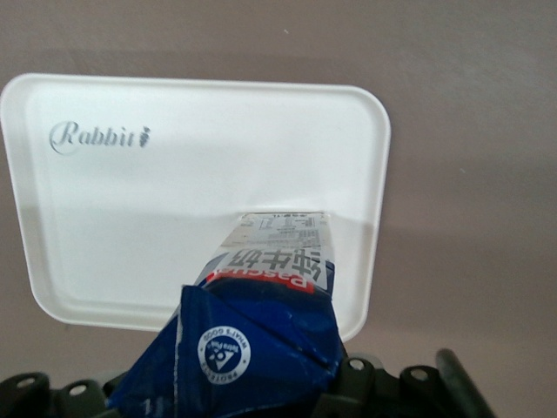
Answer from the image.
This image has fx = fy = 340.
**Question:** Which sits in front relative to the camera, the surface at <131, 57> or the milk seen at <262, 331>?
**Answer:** the milk seen at <262, 331>

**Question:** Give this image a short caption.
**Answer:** Blue and white package over a white tray

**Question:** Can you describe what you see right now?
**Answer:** I'm looking down at a blue and white package with Chinese writing, held in my black gripper over a white tray marked "Rabbit" on a brownish surface.

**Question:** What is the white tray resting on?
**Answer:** The white tray is on a plain brownish surface.

